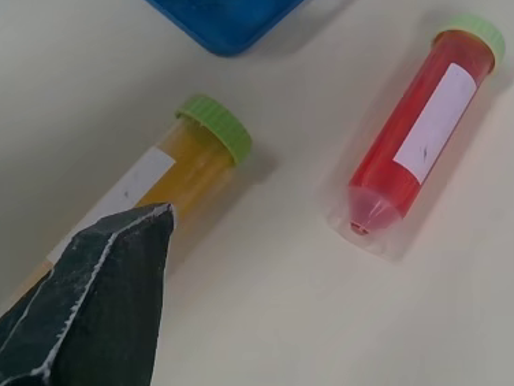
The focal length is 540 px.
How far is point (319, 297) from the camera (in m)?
0.221
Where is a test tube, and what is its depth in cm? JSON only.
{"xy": [466, 54], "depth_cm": 25.8}
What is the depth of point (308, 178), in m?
0.241
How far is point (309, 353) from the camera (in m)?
0.211
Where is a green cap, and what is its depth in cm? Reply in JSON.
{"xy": [201, 108], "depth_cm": 22.0}
